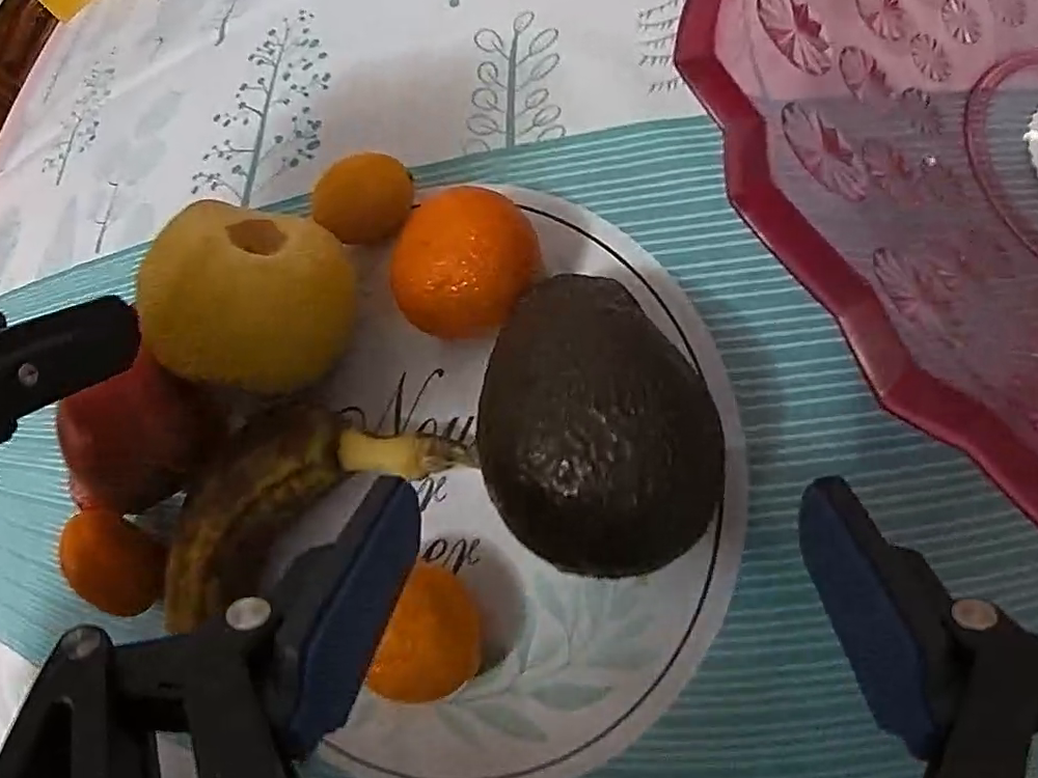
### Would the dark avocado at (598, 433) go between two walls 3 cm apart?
Nope

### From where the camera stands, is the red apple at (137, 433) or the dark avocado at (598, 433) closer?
The dark avocado

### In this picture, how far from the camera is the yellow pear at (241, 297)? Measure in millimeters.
Approx. 153 mm

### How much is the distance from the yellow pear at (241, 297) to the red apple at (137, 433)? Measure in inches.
Approx. 2.5 in

